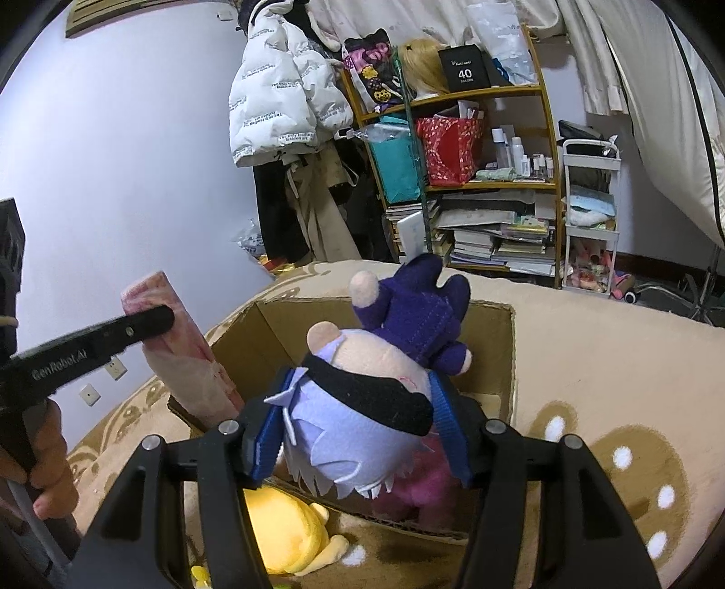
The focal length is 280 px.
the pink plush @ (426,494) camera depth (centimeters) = 14.7
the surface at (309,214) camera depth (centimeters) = 112.6
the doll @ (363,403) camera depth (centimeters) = 8.9
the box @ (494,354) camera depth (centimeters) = 19.2
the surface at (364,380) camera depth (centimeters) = 9.3
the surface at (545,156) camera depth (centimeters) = 71.8
